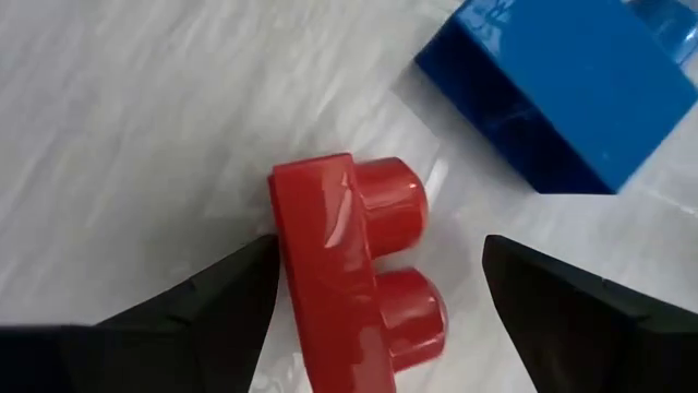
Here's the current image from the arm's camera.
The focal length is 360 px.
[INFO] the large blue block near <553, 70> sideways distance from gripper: 4.3 cm to the right
